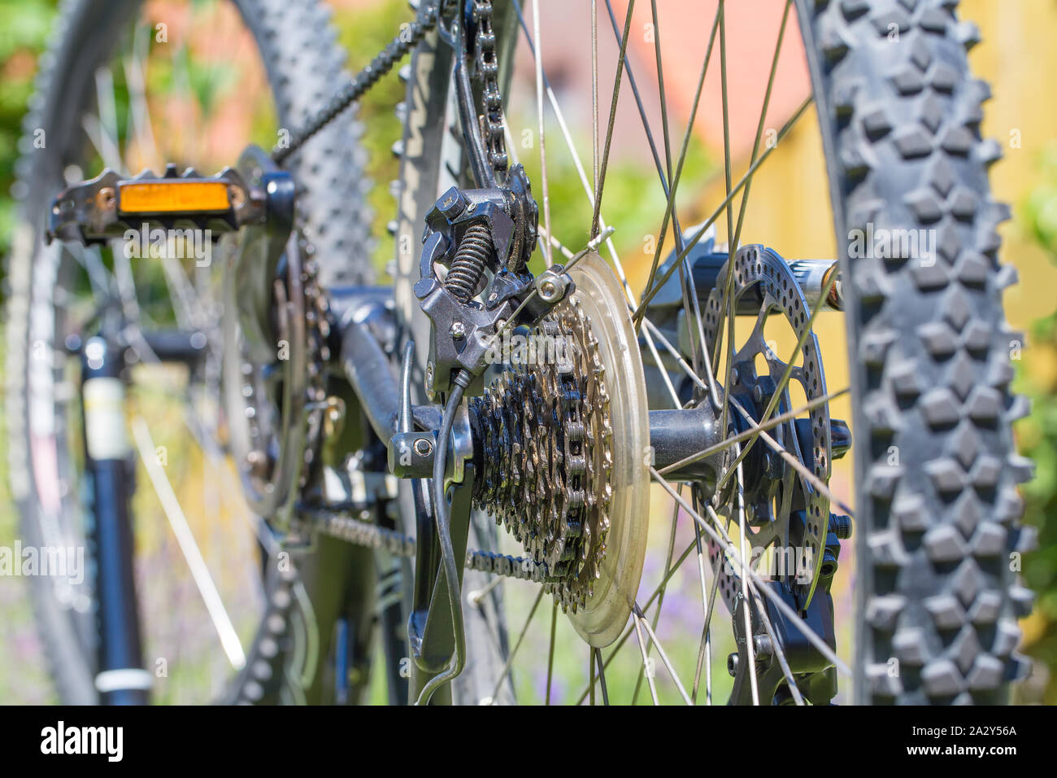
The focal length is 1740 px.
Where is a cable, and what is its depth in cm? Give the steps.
Pixel: (447, 539)
Edge pixels: (428, 701), (460, 370)
Size in pixels = √((460 - 428)² + (701 - 370)²) = 333 px
Actual size ≈ 13.7 cm
Depth = focal length · actual size / size in pixels = 1740 · 13.7 / 333 = 71.6 cm
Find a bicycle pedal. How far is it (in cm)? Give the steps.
Pixel: (154, 204)
Edge pixels: (49, 215), (267, 198)
Size in pixels = √((267 - 49)² + (215 - 198)²) = 219 px
Actual size ≈ 11.3 cm
Depth = focal length · actual size / size in pixels = 1740 · 11.3 / 219 = 89.8 cm
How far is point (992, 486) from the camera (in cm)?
58.2
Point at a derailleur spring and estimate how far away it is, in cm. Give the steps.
Pixel: (469, 263)
Edge pixels: (457, 296), (483, 225)
Size in pixels = √((483 - 457)² + (296 - 225)²) = 76 px
Actual size ≈ 3.2 cm
Depth = focal length · actual size / size in pixels = 1740 · 3.2 / 76 = 73.3 cm
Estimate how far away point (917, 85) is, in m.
0.587
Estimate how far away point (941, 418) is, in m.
0.576
